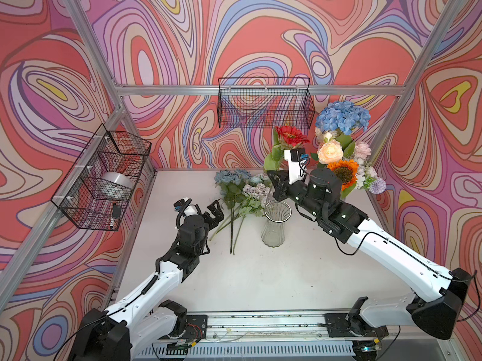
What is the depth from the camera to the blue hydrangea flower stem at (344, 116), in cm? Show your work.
True span ~ 17.0 cm
Edge pixels: (319, 112), (368, 121)
Span in the image = sqrt((368 - 319)**2 + (121 - 112)**2) = 50 px
Focal length ~ 220 px
Depth = focal length * true span / span in the image = 220 * 17.0 / 50 = 74.8 cm
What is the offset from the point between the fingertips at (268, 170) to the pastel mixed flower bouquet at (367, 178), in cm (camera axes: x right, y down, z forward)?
36.6, 1.9, 11.9
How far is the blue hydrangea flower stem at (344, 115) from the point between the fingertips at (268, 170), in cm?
34.1
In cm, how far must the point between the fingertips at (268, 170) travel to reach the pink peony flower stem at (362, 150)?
43.8
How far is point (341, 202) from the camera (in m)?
0.547
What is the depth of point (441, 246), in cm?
77.0
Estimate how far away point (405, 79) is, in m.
0.916
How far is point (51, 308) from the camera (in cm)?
61.8
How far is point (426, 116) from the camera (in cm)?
84.1
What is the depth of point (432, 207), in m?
0.805
